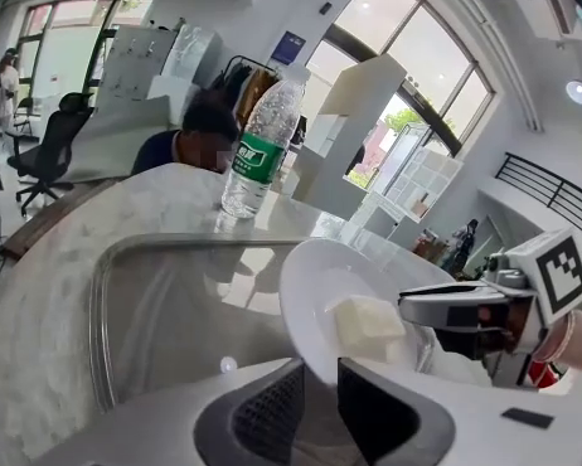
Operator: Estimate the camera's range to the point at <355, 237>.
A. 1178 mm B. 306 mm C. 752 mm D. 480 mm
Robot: D. 480 mm
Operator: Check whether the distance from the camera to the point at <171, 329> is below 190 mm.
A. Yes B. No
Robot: A. Yes
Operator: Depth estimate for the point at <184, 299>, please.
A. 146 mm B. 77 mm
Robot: A. 146 mm
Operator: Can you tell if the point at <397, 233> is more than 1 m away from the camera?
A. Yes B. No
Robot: A. Yes
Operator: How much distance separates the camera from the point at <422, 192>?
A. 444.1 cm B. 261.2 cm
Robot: B. 261.2 cm
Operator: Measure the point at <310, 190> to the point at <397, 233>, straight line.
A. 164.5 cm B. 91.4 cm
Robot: A. 164.5 cm
